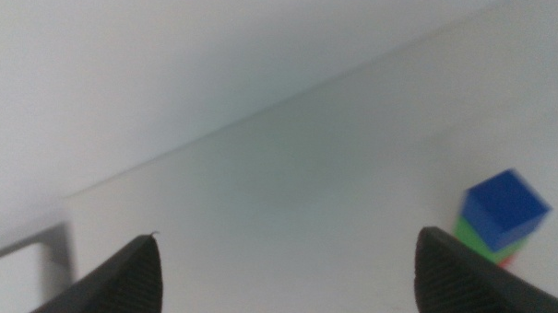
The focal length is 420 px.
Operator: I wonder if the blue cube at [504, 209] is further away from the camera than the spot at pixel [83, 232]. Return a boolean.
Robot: False
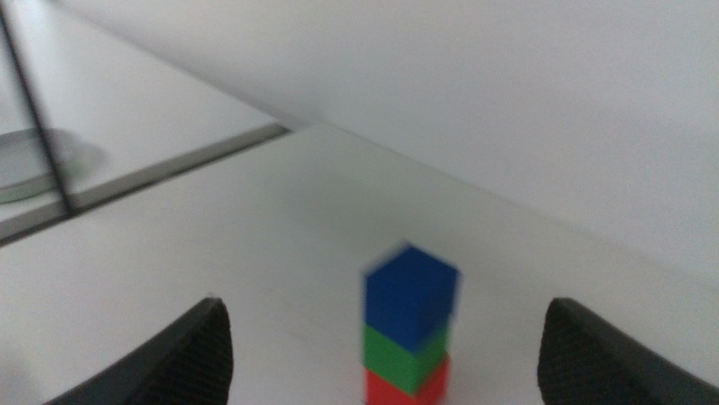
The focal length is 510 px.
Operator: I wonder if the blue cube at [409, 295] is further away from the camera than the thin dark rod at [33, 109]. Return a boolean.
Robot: False
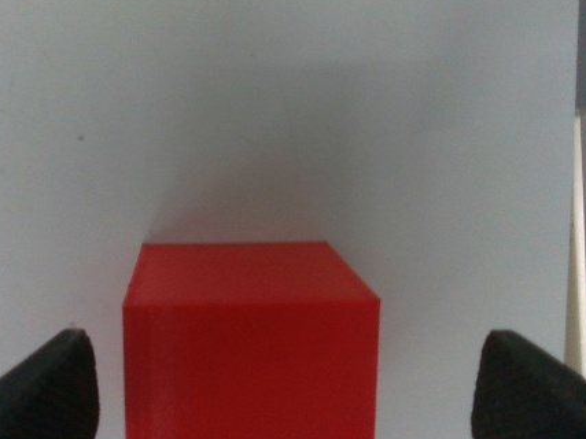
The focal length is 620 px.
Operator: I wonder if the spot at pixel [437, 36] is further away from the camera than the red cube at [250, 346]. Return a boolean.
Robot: True
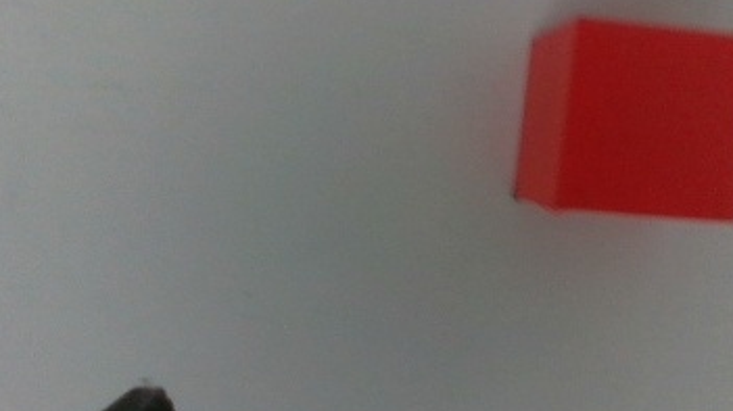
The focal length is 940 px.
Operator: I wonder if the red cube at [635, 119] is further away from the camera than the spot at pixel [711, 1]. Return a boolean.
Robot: False
